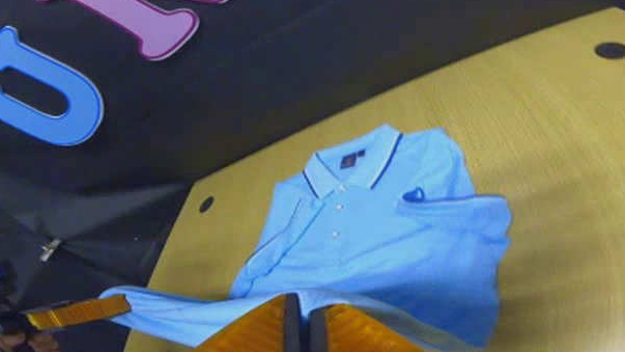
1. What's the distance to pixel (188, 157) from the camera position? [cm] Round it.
That's 71 cm.
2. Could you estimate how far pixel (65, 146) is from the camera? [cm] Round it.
Close to 55 cm.
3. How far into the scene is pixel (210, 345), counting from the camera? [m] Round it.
It's roughly 0.09 m from the lens.
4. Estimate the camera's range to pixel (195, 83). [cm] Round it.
About 55 cm from the camera.
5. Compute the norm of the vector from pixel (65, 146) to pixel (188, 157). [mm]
My estimate is 323 mm.
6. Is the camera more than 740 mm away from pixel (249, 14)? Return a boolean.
false
